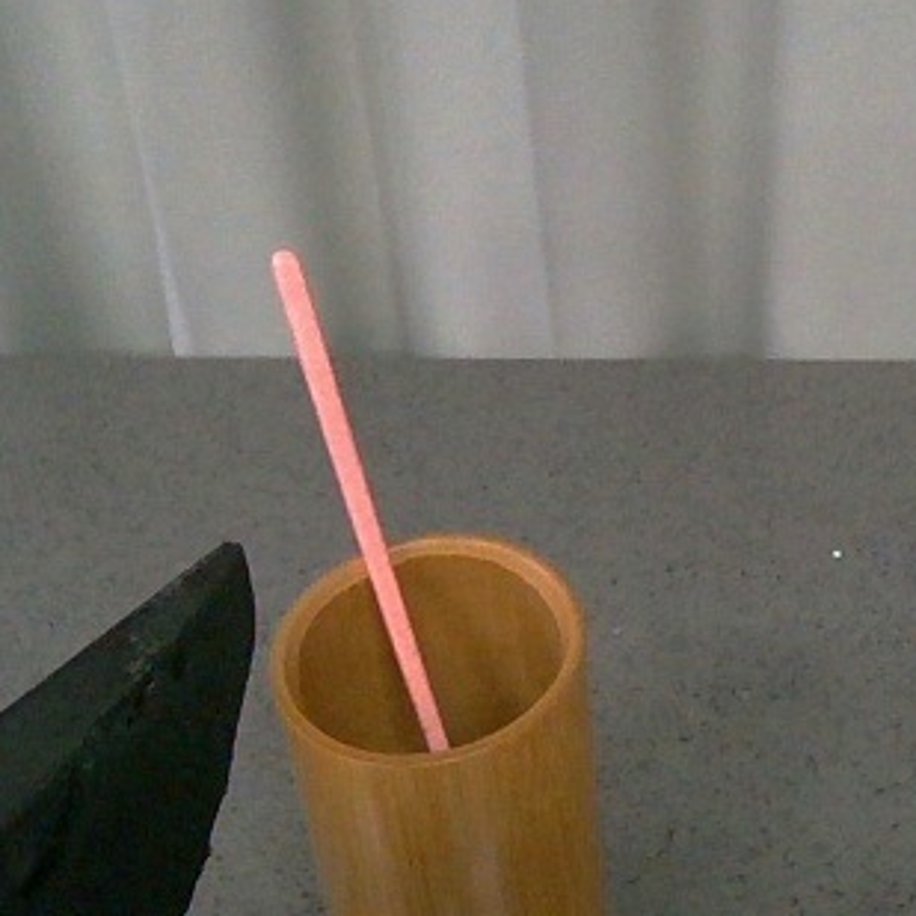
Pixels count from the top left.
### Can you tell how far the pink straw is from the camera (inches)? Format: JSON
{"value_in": 12.0}

